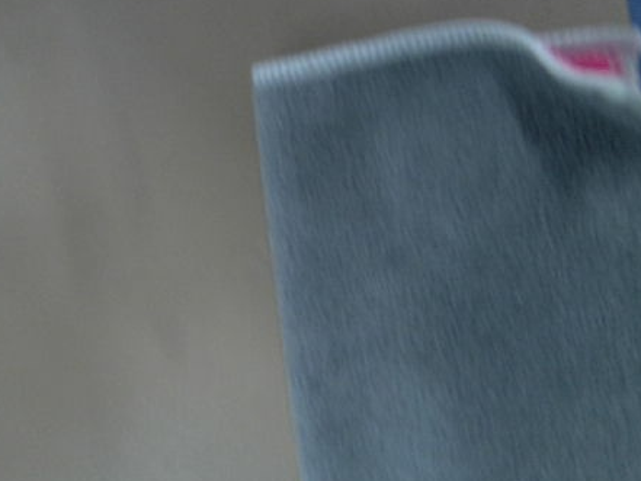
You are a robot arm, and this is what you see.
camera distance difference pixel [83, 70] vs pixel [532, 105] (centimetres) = 6.2
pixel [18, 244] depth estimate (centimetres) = 26.7
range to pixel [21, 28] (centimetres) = 25.6
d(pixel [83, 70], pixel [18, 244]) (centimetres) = 7.6
